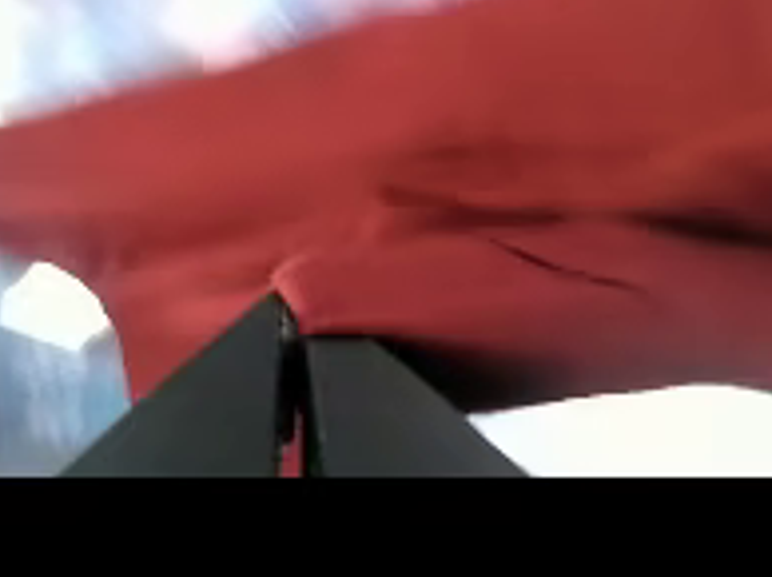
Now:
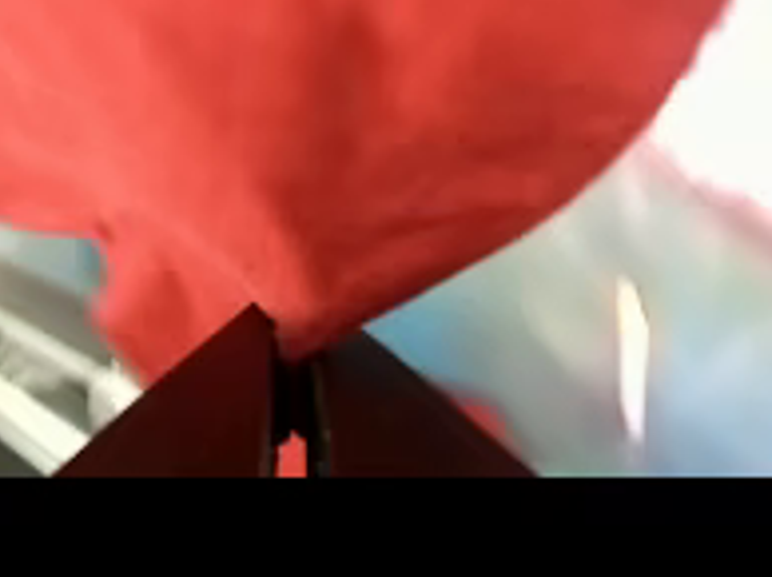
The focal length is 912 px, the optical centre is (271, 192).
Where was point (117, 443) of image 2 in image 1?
on the gripper
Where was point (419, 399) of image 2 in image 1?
on the gripper
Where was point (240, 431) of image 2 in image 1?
on the gripper
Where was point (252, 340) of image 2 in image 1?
on the gripper
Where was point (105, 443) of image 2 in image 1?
on the gripper
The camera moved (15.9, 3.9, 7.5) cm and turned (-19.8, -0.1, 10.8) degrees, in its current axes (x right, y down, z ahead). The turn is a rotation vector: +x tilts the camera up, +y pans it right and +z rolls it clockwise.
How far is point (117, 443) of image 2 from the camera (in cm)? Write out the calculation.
In image 1: it moves with the camera, so can't triangulate
Depth by eye ≈ 10.6 cm
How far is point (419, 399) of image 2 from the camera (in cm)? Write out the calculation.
In image 1: it moves with the camera, so can't triangulate
Depth by eye ≈ 11.8 cm
